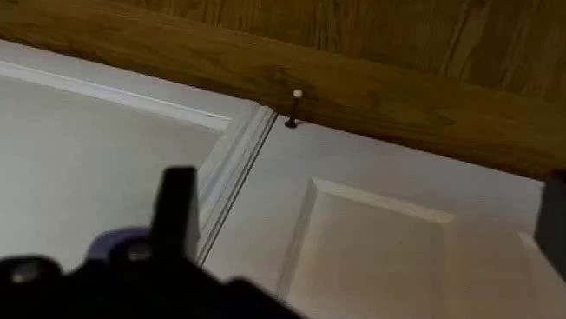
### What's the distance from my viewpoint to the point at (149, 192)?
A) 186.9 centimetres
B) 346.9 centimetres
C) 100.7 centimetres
C) 100.7 centimetres

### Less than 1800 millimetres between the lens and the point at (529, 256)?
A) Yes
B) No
A) Yes

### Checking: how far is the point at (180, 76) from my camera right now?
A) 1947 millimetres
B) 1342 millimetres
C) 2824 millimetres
B) 1342 millimetres

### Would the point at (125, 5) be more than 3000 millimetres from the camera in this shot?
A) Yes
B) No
B) No

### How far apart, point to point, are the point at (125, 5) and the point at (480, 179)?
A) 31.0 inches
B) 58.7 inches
A) 31.0 inches

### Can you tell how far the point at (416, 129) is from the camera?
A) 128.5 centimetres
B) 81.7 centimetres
A) 128.5 centimetres

